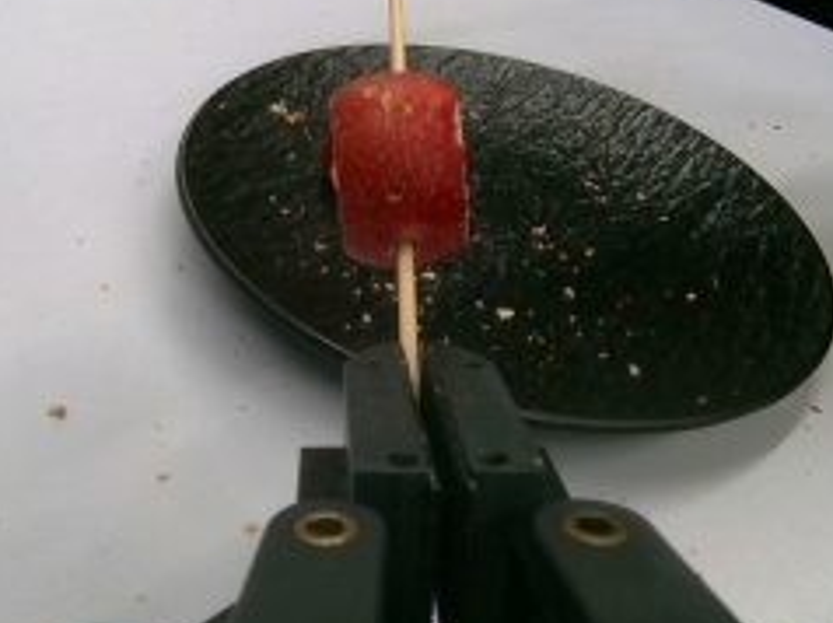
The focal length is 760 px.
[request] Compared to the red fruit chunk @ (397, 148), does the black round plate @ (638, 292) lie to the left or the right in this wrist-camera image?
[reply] right
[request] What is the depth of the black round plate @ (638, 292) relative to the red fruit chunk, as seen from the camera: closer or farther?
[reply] farther
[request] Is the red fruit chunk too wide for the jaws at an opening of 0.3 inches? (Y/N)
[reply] Y
